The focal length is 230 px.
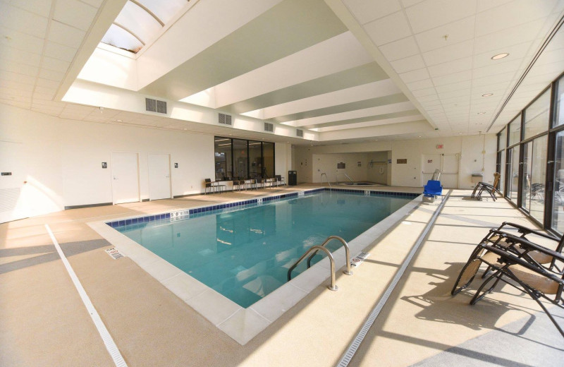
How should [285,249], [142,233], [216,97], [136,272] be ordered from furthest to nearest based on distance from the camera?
[216,97] → [142,233] → [285,249] → [136,272]

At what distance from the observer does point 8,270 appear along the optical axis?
2.75 m

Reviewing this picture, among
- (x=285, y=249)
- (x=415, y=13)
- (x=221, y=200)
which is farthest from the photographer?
(x=221, y=200)

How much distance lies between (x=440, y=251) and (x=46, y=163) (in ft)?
28.7

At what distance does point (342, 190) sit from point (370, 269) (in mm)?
9762

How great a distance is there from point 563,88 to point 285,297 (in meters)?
5.32

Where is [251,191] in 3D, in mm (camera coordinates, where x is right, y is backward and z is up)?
(-1436, -10750, -380)

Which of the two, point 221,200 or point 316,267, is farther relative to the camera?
point 221,200

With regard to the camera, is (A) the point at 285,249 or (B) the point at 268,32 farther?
(A) the point at 285,249

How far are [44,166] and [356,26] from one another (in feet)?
25.3

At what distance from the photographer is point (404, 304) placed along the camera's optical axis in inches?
77.1

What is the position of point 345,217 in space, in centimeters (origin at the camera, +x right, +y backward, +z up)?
(182, -663, -97)

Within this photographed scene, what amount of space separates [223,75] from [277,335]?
447 centimetres

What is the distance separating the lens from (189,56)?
364 centimetres

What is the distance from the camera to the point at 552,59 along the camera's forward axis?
10.0 feet

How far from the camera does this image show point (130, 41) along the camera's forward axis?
15.7ft

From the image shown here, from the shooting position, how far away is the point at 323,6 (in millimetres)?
2668

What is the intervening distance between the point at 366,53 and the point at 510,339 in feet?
12.7

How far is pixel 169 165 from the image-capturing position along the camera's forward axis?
8656 mm

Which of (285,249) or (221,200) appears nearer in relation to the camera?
(285,249)

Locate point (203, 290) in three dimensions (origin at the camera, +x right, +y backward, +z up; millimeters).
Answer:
(-781, -2281, -1061)

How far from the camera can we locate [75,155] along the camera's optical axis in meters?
6.56

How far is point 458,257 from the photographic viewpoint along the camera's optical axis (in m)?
2.93
